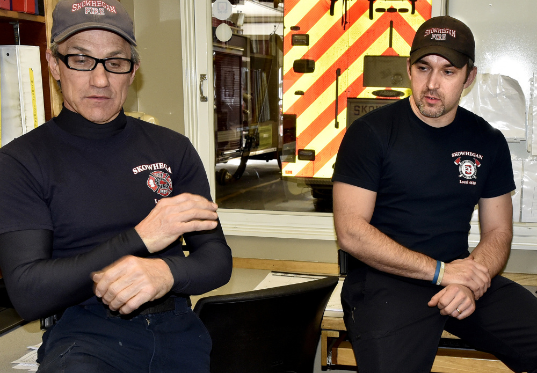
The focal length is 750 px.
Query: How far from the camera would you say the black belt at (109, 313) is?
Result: Around 148.7 centimetres.
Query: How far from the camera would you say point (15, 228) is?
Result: Around 141.4 centimetres.
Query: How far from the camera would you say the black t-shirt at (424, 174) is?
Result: Around 179.3 centimetres.
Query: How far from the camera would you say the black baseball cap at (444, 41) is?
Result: Around 179.8 centimetres.
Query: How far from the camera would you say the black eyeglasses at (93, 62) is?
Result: Around 155.0 centimetres.
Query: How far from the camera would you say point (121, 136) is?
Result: Around 158.2 centimetres.
